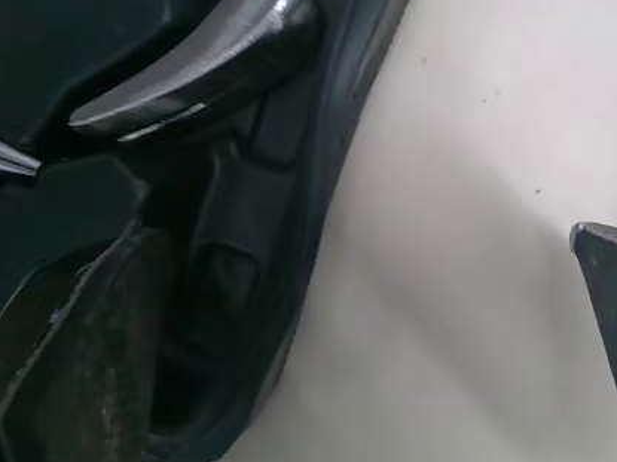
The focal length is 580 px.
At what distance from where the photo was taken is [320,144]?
9.8cm

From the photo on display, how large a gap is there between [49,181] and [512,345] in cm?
9.0

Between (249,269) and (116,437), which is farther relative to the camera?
(249,269)

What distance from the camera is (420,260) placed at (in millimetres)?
116

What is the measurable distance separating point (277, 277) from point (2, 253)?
0.05 meters

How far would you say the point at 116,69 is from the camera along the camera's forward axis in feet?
0.34

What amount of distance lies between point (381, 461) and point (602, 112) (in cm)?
8.1

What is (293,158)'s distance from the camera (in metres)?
0.10

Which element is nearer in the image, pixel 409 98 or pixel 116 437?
pixel 116 437

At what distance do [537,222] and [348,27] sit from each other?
0.169ft

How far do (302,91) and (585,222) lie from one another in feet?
0.18

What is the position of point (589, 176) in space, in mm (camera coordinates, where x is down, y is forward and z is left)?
(-10, 108, -54)

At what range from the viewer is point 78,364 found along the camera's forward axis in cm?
6.4

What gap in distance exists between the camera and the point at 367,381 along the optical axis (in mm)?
118

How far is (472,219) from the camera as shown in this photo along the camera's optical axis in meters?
0.11

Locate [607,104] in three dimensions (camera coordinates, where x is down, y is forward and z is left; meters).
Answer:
(-0.024, 0.109, -0.058)

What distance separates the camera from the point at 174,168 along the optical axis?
104 mm

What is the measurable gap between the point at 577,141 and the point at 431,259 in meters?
0.04

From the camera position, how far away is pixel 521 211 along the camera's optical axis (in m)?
0.11

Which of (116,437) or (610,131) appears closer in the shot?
(116,437)

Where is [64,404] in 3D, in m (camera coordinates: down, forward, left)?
(0.018, 0.062, 0.025)
